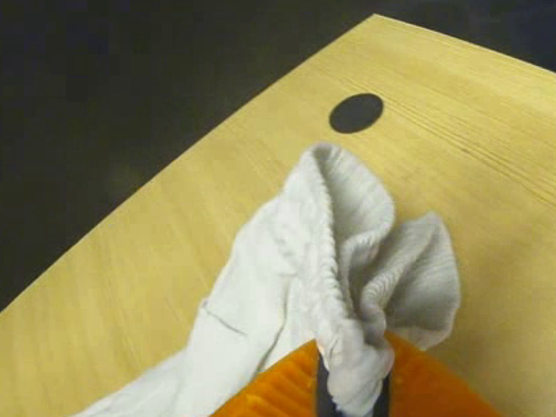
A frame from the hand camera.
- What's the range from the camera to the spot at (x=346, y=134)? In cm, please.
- 39.7 cm
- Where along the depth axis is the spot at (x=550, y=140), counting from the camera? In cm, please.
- 28.1 cm
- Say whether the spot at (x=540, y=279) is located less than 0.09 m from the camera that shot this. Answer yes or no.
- No
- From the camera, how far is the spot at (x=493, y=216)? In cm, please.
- 27.1 cm
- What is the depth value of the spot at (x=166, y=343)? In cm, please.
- 33.8 cm
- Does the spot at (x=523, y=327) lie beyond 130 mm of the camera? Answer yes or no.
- Yes
